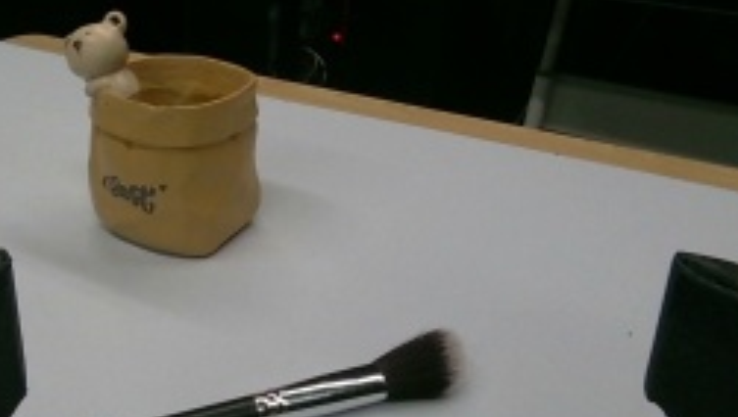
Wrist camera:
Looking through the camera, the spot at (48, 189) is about 13.6 in away.
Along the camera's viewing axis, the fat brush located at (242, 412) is 8.0 in out.
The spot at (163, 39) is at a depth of 60.0 in.
